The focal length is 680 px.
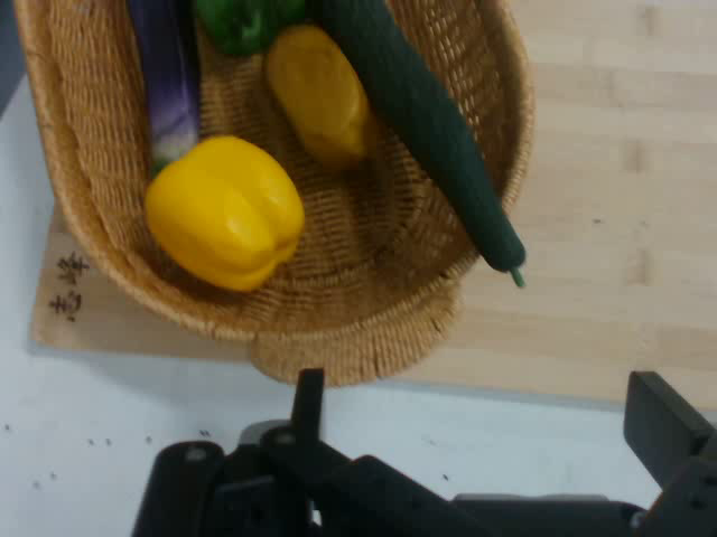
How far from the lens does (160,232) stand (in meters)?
0.353

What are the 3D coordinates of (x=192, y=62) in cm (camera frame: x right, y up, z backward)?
(-10.2, 12.6, -41.6)

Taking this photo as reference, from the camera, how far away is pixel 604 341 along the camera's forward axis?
402mm

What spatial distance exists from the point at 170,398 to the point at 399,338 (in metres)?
0.140

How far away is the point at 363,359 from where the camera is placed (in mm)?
364

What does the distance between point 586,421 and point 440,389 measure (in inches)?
3.33

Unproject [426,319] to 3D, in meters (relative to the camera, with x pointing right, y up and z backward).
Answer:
(0.038, -0.029, -0.381)

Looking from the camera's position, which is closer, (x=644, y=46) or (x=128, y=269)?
(x=128, y=269)

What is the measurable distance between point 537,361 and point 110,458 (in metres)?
0.253

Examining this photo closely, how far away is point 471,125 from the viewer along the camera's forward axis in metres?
0.401

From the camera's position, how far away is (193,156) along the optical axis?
35.7 centimetres

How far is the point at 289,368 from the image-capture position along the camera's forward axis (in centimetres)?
36.6

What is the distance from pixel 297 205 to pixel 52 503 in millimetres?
220

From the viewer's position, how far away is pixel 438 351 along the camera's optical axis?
0.402 metres

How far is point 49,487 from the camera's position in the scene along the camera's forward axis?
15.32 inches

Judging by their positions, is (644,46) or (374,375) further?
(644,46)

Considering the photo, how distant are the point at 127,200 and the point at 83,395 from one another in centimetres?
11.7

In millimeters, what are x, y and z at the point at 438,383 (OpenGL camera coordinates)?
(47, -68, -399)

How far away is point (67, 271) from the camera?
1.368 feet

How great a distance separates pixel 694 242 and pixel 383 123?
202mm
